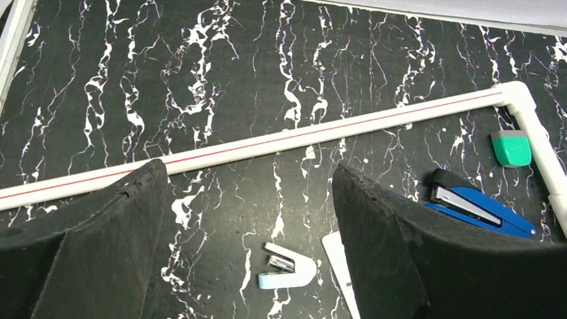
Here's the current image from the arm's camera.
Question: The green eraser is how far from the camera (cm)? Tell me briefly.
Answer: From where the picture was taken, the green eraser is about 49.9 centimetres away.

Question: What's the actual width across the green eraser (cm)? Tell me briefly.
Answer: To grasp the green eraser, the gripper must open about 4.8 centimetres.

